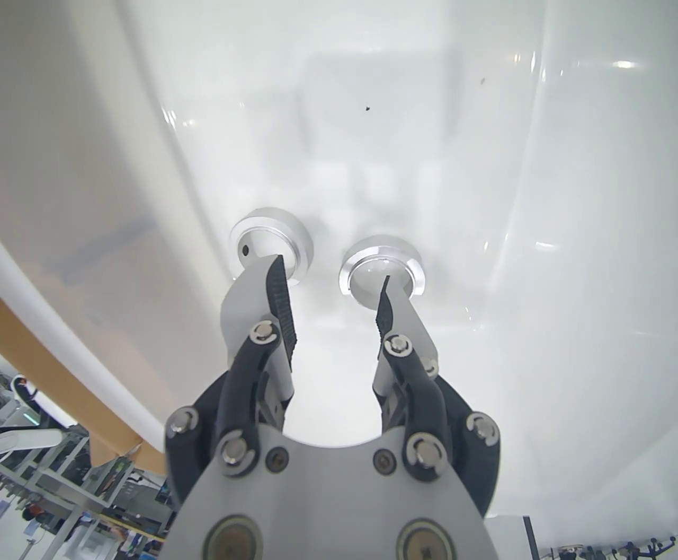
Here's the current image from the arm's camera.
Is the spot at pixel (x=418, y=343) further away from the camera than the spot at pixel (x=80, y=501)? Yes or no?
no
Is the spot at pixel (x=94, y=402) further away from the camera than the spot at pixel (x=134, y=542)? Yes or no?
no
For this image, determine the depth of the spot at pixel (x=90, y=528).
roughly 2.58 meters
